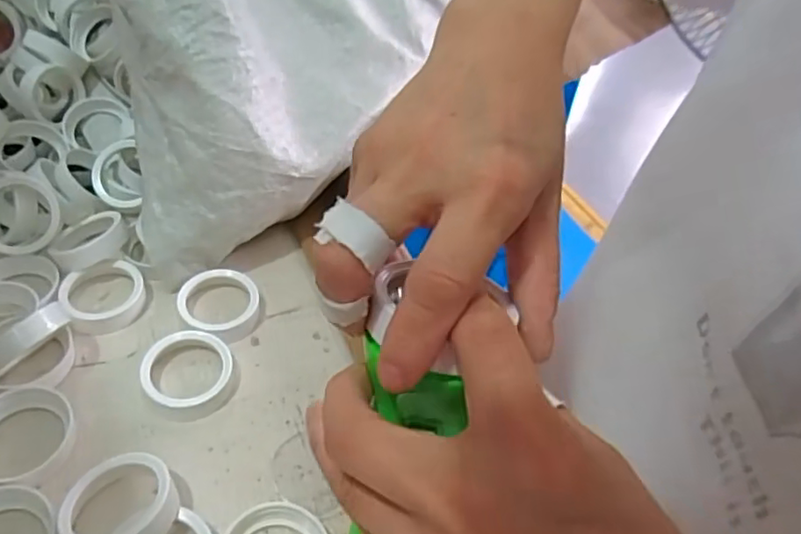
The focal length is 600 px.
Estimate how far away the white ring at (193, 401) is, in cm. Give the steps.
Endpoints: (139, 375), (238, 375)
Physical size ≈ 5.8 cm
Apparent size = 238 - 139 = 99 px
Distance = focal length · physical size / apparent size = 600 · 5.8 / 99 = 35.2 cm
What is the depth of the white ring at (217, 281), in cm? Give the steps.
Endpoints: (176, 300), (261, 300)
Physical size ≈ 5.6 cm
Apparent size = 261 - 176 = 85 px
Distance = focal length · physical size / apparent size = 600 · 5.6 / 85 = 39.5 cm
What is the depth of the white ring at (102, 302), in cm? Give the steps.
Endpoints: (57, 295), (147, 295)
Physical size ≈ 5.9 cm
Apparent size = 147 - 57 = 90 px
Distance = focal length · physical size / apparent size = 600 · 5.9 / 90 = 39.3 cm
